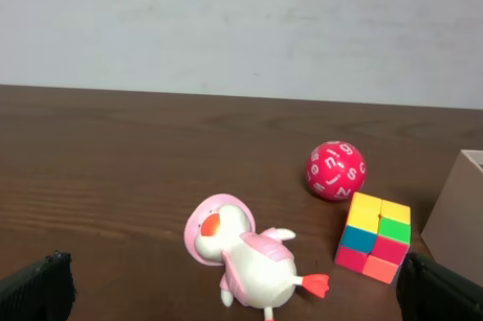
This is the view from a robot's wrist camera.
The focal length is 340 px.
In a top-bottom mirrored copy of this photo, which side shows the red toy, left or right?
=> right
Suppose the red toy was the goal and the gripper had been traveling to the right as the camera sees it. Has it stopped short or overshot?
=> stopped short
